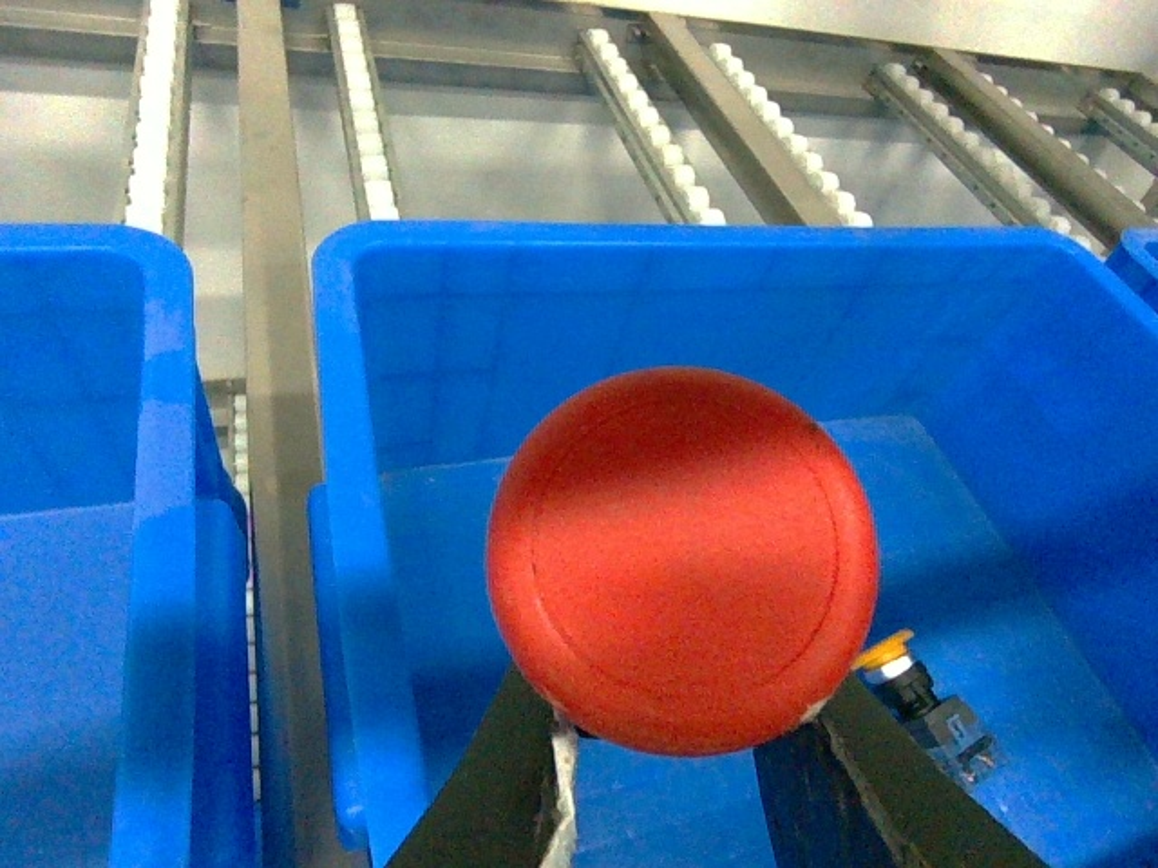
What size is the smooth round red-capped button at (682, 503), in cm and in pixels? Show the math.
True span ≈ 3.6 cm
Opposite edges: (682, 367), (682, 754)
Span in pixels = 754 - 367 = 387 px
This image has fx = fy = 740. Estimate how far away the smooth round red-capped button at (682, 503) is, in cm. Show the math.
Distance from the camera = focal length · true span / span in pixels = 740 · 3.6 / 387 = 6.9 cm
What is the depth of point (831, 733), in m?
0.07
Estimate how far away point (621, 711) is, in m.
0.06
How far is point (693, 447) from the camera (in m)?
0.07
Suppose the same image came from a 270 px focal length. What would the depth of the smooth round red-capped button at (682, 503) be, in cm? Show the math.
Distance from the camera = focal length · true span / span in pixels = 270 · 3.6 / 387 = 2.5 cm
